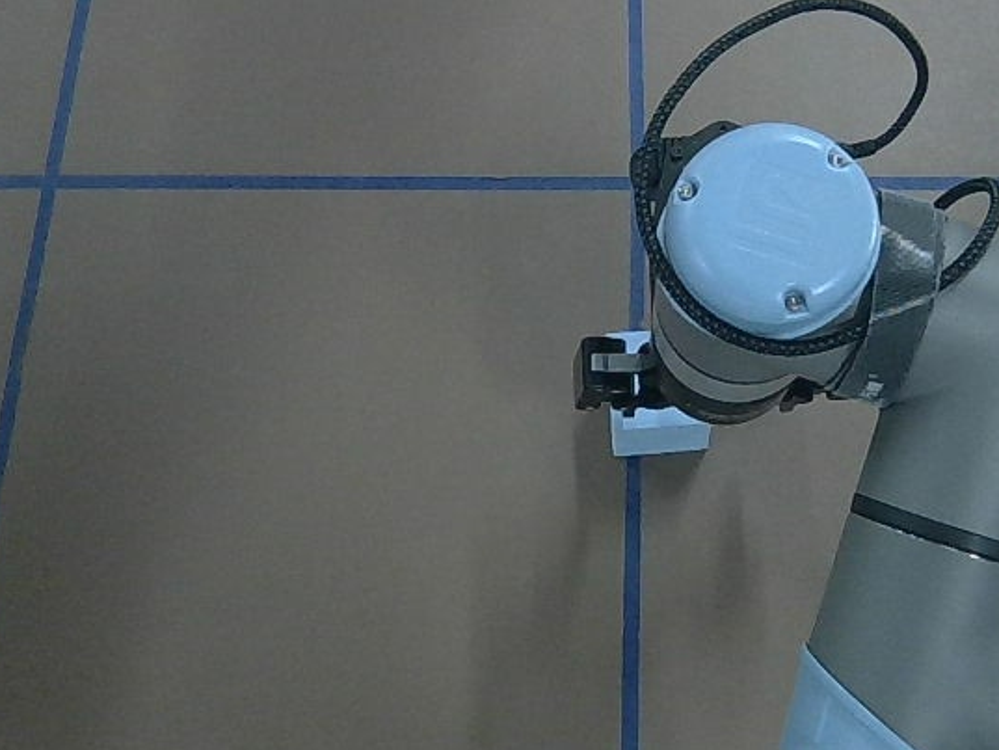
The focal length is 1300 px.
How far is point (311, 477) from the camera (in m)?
0.823
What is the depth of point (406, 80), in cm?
92.9
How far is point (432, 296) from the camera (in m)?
0.866
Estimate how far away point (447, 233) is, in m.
0.887
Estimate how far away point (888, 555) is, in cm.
46.9
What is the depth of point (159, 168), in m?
0.898
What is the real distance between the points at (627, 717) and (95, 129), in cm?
54.3
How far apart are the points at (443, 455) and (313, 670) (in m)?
0.152
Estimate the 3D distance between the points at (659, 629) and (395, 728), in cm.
16.7
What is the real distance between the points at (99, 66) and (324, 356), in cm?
28.4
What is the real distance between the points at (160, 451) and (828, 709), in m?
0.526
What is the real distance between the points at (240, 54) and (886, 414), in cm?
63.5
